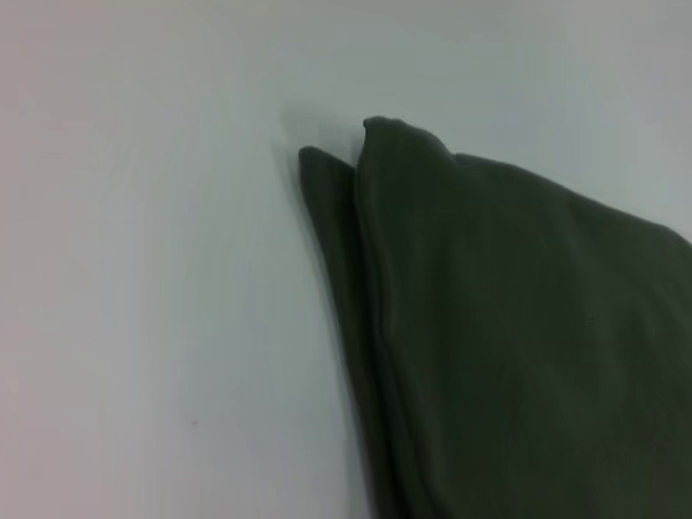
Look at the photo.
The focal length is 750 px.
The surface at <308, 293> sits 252 mm from the camera.
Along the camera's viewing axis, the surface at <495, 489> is 225 mm out.
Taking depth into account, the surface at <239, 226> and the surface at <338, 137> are 80 mm apart.
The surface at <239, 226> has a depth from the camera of 249 mm.
